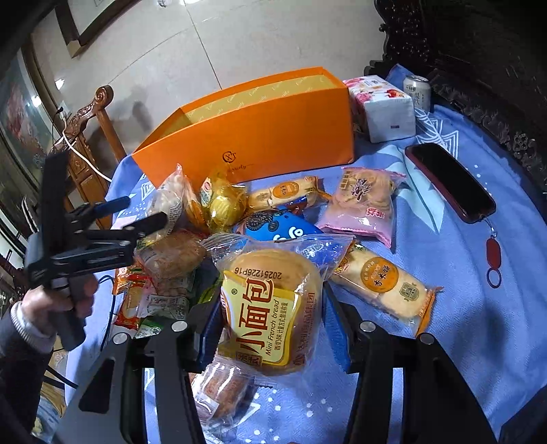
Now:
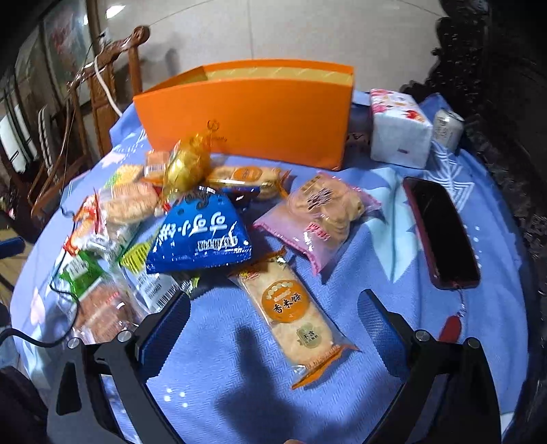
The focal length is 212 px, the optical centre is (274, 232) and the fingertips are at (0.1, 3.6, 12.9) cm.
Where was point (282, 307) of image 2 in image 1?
[380, 280]
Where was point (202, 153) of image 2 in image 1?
[236, 184]
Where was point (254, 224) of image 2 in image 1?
[319, 228]
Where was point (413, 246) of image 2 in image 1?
[438, 199]
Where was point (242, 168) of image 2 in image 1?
[276, 186]
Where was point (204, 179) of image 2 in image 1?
[247, 207]
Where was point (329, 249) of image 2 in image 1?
[389, 224]
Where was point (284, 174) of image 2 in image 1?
[314, 180]
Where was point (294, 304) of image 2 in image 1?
[387, 274]
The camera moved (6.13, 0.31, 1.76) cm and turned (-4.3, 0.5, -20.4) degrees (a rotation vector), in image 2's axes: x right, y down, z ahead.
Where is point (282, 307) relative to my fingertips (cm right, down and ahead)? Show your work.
Same point in image 1: (380, 280)
Lens distortion: too large to triangulate
Estimated depth ≈ 13.8 cm
Right of the camera ≈ 0.5 cm
Down from the camera ≈ 5.1 cm
From the fingertips = (right, down, depth) − fingertips = (0.5, 5.1, 13.8) − (0.1, 3.6, 12.9) = (0.4, 1.5, 0.9) cm
Between the fingers? maybe
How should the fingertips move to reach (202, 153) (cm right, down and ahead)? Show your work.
Same point in image 1: (236, 184)
Lens distortion: too large to triangulate
Estimated depth ≈ 22.3 cm
Right of the camera ≈ -8.4 cm
Down from the camera ≈ -9.1 cm
From the fingertips = (right, down, depth) − fingertips = (-8.4, -9.1, 22.3) − (0.1, 3.6, 12.9) = (-8.5, -12.7, 9.4) cm
Between the fingers? no
